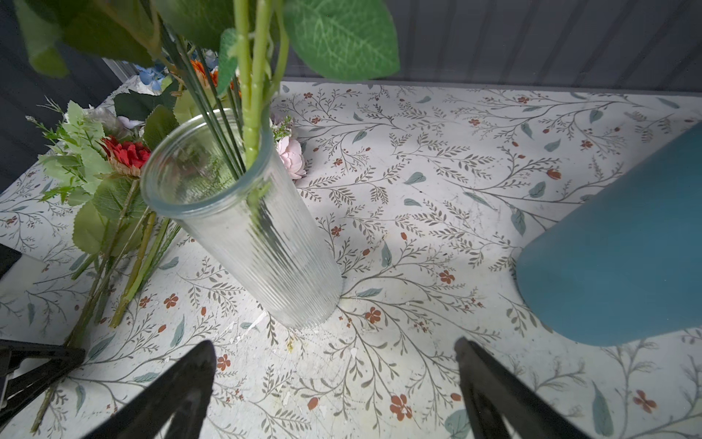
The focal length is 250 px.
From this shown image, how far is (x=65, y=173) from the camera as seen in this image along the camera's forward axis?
31.1cm

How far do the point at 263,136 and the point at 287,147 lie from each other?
7.80 inches

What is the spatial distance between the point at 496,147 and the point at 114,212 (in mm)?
515

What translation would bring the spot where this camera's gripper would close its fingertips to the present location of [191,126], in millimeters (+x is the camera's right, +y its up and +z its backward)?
(-86, 98, -45)

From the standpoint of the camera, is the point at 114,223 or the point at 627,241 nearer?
the point at 627,241

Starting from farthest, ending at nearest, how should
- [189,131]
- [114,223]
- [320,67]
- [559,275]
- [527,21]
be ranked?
1. [527,21]
2. [114,223]
3. [559,275]
4. [189,131]
5. [320,67]

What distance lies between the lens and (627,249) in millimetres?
148

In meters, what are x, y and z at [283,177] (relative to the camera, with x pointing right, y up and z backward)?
(-0.033, 0.021, -0.144)

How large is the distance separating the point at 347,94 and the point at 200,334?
16.65 inches

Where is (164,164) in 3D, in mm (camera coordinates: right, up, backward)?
(-95, 26, -133)

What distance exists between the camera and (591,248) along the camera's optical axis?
169mm

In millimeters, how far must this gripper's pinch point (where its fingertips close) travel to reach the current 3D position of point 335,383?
169

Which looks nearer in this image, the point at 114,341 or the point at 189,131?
the point at 189,131

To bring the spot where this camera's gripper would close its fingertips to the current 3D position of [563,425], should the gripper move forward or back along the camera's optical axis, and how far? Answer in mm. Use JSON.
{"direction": "back", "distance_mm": 36}

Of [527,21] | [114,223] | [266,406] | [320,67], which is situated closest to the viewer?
[320,67]

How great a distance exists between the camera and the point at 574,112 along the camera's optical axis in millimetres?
371

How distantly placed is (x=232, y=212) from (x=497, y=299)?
265 mm

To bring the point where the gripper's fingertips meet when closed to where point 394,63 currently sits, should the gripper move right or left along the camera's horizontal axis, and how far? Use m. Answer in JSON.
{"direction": "right", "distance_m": 0.019}

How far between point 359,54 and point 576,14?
454mm

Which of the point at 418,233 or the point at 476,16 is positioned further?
the point at 476,16

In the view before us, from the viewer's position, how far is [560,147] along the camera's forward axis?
1.116 ft

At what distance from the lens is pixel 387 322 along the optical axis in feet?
0.84

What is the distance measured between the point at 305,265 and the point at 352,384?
12.7 centimetres

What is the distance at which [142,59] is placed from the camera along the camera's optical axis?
0.330 feet

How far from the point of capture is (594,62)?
1.222ft

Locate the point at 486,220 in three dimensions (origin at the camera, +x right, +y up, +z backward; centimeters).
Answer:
(17.8, -0.5, -29.9)

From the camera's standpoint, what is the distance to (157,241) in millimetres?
334
